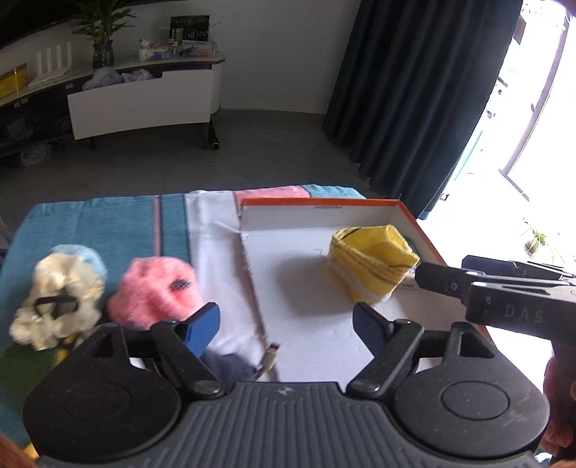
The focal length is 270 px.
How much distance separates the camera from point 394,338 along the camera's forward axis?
0.083m

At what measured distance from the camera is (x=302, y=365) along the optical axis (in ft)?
0.769

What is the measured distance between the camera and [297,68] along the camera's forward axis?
4.358 feet

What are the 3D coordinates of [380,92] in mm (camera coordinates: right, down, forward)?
(424, -704, 1042)

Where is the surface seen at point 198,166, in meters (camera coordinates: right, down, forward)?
(-0.391, -0.347, 1.098)

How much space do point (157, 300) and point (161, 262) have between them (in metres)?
0.041

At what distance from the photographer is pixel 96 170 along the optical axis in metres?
0.962

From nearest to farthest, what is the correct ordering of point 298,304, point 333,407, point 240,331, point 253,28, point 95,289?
point 333,407 → point 95,289 → point 240,331 → point 298,304 → point 253,28

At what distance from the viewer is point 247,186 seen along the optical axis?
1.059 metres

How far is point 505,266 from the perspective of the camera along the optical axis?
0.148m

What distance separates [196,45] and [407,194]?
1146mm

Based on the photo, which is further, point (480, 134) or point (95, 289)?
point (480, 134)

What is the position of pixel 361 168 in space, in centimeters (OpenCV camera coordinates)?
(35.4, -36.7, 122.0)

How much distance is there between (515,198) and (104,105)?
2.891 metres

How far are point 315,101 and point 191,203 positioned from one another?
1.497 m

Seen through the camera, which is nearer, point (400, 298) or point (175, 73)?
point (400, 298)

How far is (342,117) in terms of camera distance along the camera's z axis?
1409 millimetres

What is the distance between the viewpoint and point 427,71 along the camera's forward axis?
2.511ft

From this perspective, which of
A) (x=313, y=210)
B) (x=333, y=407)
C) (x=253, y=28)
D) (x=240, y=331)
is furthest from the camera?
(x=253, y=28)

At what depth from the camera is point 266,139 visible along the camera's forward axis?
1.354m

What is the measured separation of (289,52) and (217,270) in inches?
57.65

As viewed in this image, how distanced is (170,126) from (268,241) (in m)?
1.311

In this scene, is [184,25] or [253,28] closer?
[184,25]
